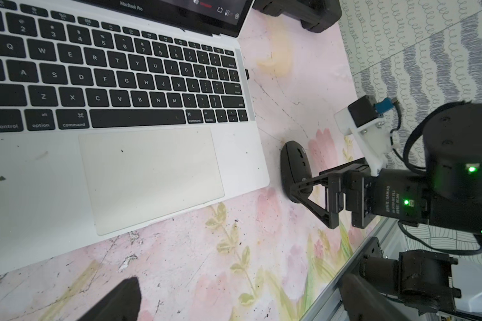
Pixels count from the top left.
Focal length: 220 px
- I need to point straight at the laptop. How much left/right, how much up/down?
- 131 millimetres to the left, 26 millimetres up
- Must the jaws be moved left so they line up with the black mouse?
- no
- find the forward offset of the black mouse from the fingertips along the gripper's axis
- approximately 242 millimetres
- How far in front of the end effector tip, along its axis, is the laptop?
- approximately 129 millimetres
